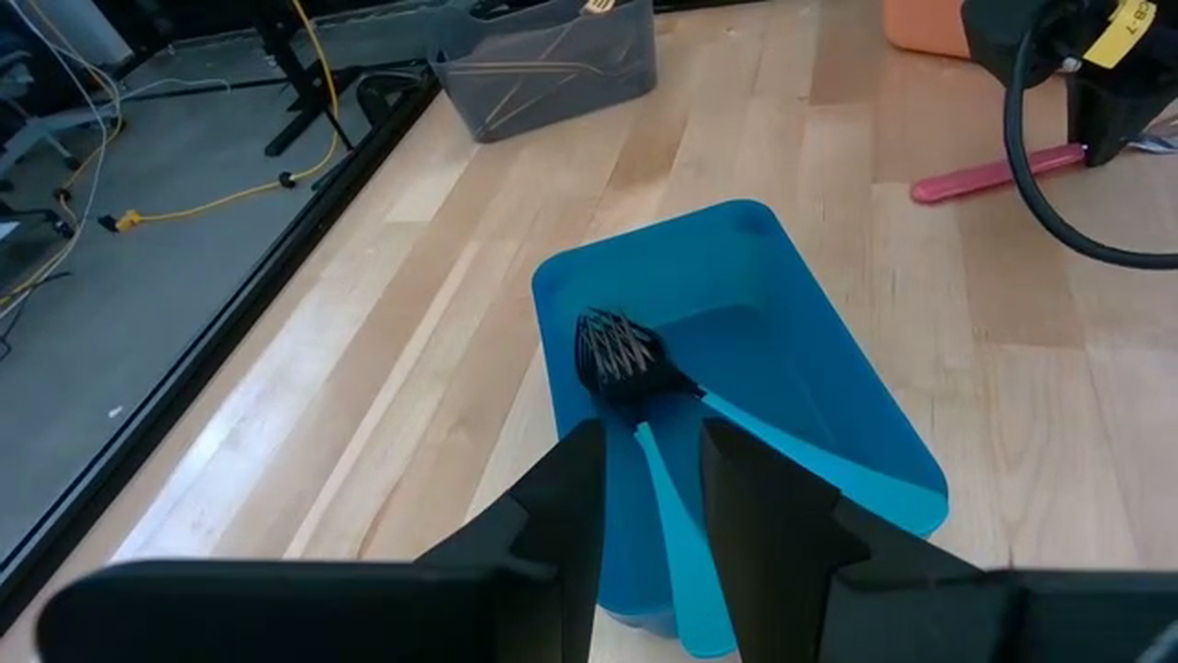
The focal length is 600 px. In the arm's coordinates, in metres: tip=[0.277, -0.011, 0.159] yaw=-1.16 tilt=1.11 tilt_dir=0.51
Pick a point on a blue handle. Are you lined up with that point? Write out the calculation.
Blue handle: pixel (696, 595)
Spot straight below the gripper: (697, 626)
Gap right in the image ~ 0.001 m
Gap up in the image ~ 0.009 m
Image right, in the arm's axes = (cos(yaw), sin(yaw)) = (cos(-1.16), sin(-1.16)) = (0.399, -0.917)
Image up, in the arm's axes = (-sin(yaw), cos(yaw)) = (0.917, 0.399)
Move = gap right * image right + gap up * image up = 0.001 * (0.399, -0.917) + 0.009 * (0.917, 0.399) = (0.009, 0.003) m
Target = tip + move = (0.277, -0.011) + (0.009, 0.003) = (0.286, -0.008) m
Distance to move = sqrt(0.009**2 + 0.003**2) = 0.009 m
Lined up (within 0.02 m)? 0.009 < 0.02, so yes
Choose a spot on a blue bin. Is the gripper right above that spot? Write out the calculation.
Blue bin: pixel (705, 275)
Spot straight below the gripper: (697, 626)
Gap right in the image ~ 0.024 m
Gap up in the image ~ 0.193 m
Image right, in the arm's axes = (cos(yaw), sin(yaw)) = (cos(-1.16), sin(-1.16)) = (0.399, -0.917)
Image up, in the arm's axes = (-sin(yaw), cos(yaw)) = (0.917, 0.399)
Move = gap right * image right + gap up * image up = 0.024 * (0.399, -0.917) + 0.193 * (0.917, 0.399) = (0.187, 0.055) m
Target = tip + move = (0.277, -0.011) + (0.187, 0.055) = (0.464, 0.044) m
Distance to move = sqrt(0.187**2 + 0.055**2) = 0.195 m
Lined up (within 0.02 m)? 0.195 >= 0.02, so no
